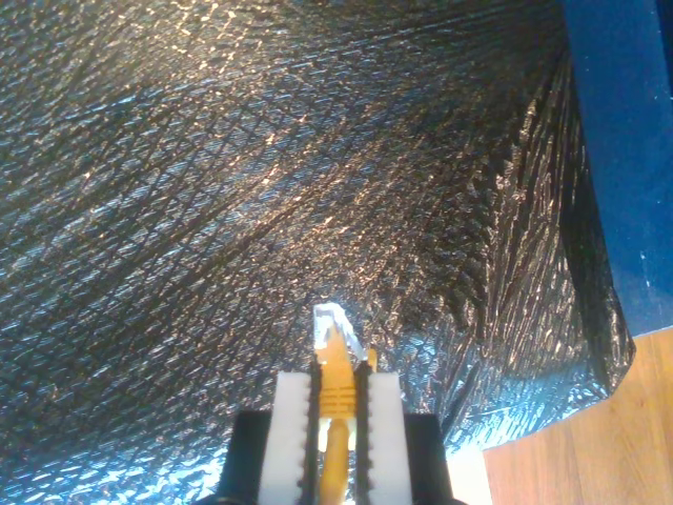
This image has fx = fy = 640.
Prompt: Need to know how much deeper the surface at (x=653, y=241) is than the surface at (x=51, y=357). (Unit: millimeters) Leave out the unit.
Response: 102

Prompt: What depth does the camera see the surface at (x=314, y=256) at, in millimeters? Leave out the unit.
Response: 316

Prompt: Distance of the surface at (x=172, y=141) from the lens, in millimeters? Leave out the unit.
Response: 302

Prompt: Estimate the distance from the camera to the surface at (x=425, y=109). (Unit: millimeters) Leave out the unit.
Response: 325

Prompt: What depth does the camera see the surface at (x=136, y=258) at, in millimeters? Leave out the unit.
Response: 300

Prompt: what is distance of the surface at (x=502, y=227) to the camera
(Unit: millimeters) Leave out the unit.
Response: 332

